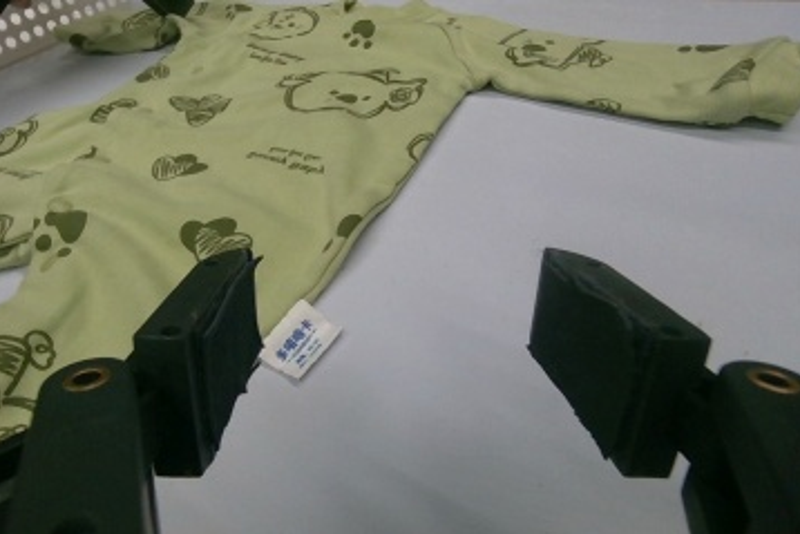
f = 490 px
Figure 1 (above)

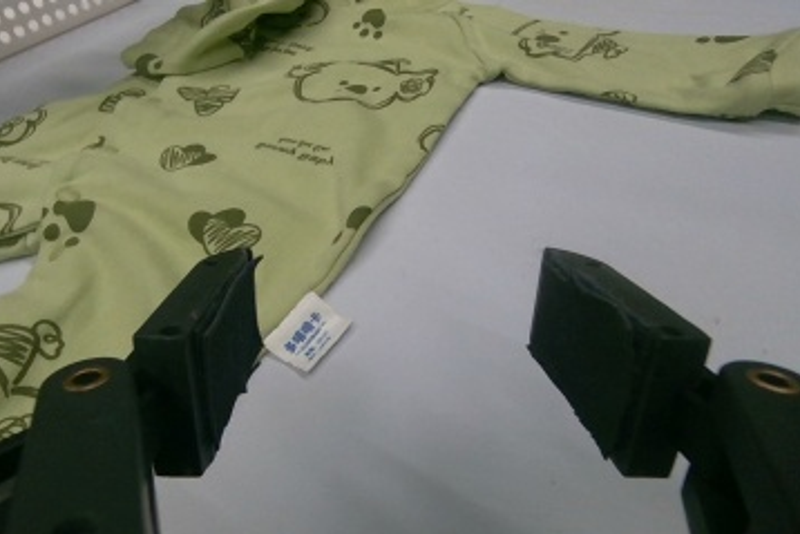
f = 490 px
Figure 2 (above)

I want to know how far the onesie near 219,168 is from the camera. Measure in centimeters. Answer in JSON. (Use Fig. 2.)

{"answer_cm": 24.7}

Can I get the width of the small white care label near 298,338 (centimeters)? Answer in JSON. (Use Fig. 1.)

{"answer_cm": 2.5}

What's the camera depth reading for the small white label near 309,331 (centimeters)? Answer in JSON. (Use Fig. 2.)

{"answer_cm": 16.7}

